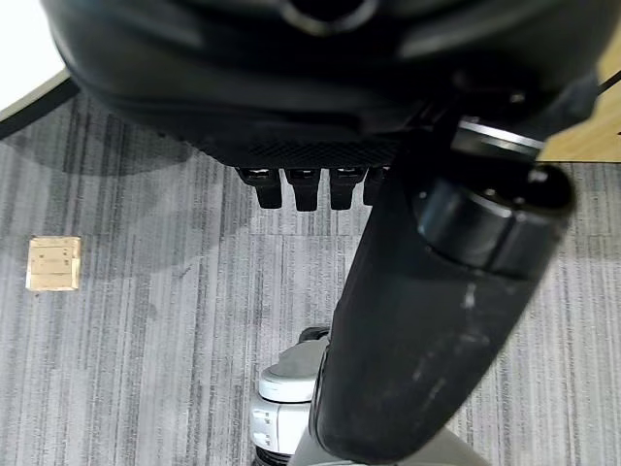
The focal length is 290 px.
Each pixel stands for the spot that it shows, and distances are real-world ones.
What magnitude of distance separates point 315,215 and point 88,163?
1.714 feet

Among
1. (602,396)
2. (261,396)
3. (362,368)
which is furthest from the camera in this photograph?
(602,396)

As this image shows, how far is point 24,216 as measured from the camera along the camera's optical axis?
64.4cm

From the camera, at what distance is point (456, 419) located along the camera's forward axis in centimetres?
57.9

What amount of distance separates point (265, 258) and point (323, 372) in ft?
1.824

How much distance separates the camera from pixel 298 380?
25.7 cm

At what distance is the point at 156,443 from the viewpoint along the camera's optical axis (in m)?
0.585

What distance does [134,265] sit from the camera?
2.065 feet

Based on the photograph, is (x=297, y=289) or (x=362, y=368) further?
(x=297, y=289)

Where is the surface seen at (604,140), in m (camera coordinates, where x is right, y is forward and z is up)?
(0.477, 0.499, 0.180)

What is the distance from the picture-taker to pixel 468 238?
4.8 cm

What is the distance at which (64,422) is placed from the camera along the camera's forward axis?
0.590 meters

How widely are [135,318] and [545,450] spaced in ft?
2.827

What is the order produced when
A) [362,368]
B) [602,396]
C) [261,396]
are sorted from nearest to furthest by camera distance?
[362,368]
[261,396]
[602,396]

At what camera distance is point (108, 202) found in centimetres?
64.7

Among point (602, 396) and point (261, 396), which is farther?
point (602, 396)

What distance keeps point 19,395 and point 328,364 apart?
34.00 inches

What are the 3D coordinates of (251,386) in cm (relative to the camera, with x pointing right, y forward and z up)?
(-14.7, 59.7, -28.6)

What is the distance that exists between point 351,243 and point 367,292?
0.569m

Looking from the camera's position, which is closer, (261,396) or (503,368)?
(261,396)

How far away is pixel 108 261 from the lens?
63.1 centimetres

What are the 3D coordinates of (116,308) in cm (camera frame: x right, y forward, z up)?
(-43.5, 61.9, -13.2)

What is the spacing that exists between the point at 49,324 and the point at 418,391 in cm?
82.5
